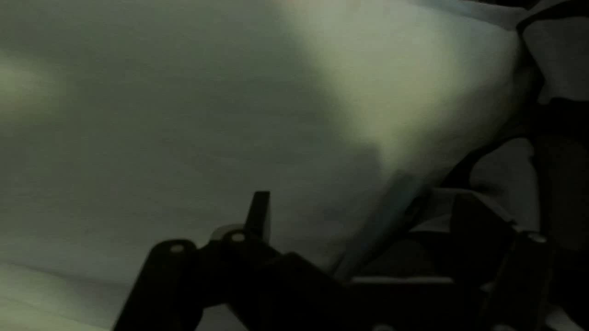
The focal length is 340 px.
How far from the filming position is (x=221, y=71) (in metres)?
0.196

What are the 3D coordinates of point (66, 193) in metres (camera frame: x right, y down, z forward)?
(-0.136, 0.016, 0.200)

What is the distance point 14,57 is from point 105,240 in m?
0.112

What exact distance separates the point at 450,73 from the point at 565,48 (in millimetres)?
61

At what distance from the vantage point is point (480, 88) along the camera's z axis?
0.224m

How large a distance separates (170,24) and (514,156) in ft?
0.715

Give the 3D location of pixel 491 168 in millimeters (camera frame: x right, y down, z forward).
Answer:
(124, 1, 215)

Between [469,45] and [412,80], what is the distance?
0.042m

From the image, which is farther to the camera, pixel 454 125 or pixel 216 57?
pixel 454 125

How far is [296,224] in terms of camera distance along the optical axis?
0.233 meters

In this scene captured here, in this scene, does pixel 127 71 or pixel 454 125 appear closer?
pixel 127 71

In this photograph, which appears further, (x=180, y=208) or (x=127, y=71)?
(x=180, y=208)

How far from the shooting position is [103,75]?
18.7 centimetres

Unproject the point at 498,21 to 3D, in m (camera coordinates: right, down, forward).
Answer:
(0.127, -0.092, 0.213)

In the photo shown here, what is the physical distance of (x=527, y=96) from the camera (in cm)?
23.3

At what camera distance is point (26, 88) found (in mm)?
184

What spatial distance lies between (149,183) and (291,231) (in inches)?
3.83

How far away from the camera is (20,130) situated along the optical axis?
0.189 metres

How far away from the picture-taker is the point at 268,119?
0.208m

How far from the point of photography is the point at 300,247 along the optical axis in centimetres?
23.9

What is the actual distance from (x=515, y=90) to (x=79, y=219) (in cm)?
29.4
